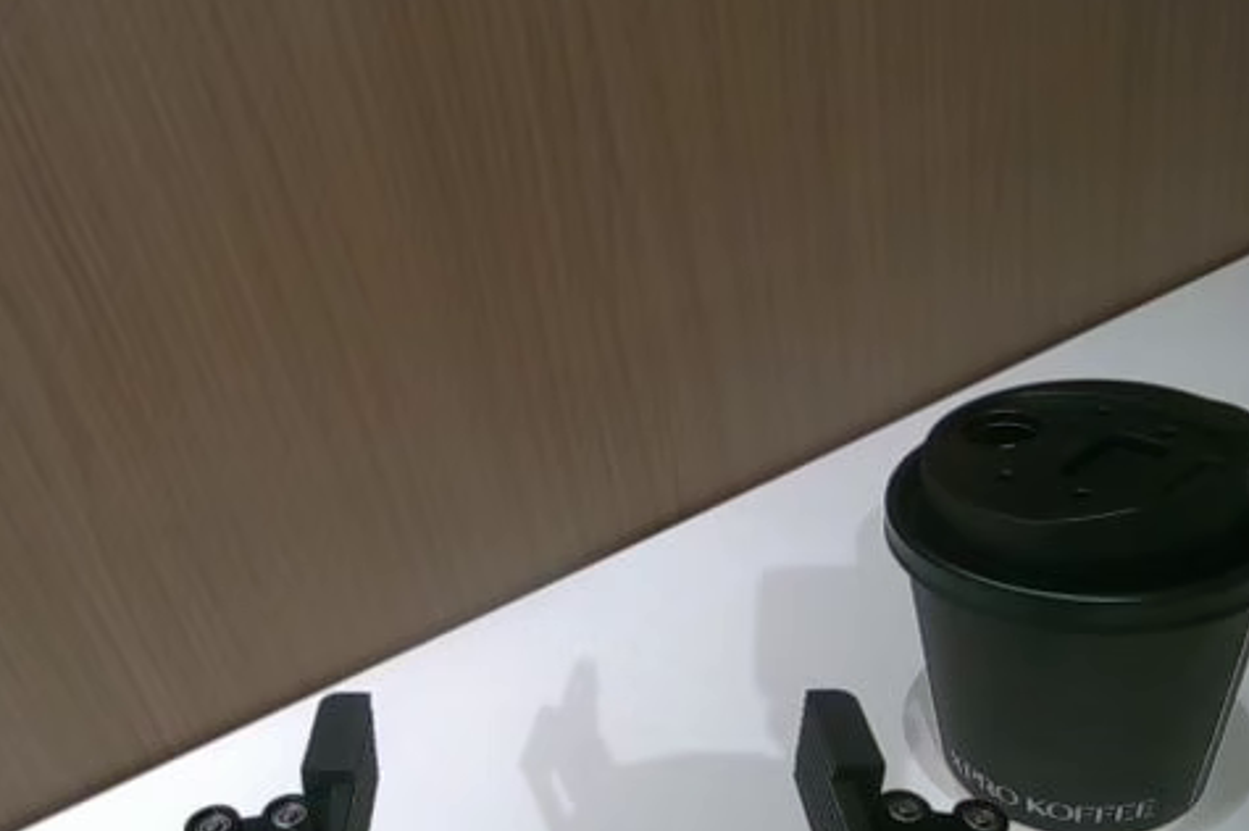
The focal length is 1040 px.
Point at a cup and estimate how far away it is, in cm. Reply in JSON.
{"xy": [1092, 600], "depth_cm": 21.6}
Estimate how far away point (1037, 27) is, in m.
0.45
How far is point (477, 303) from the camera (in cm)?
38.0
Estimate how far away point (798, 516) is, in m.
0.45
